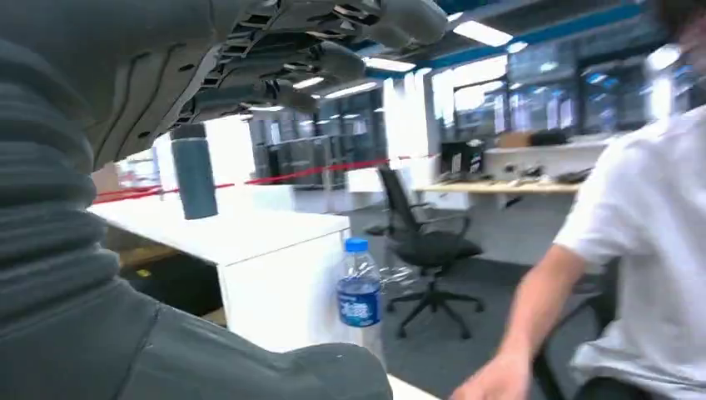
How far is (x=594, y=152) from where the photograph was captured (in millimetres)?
3867
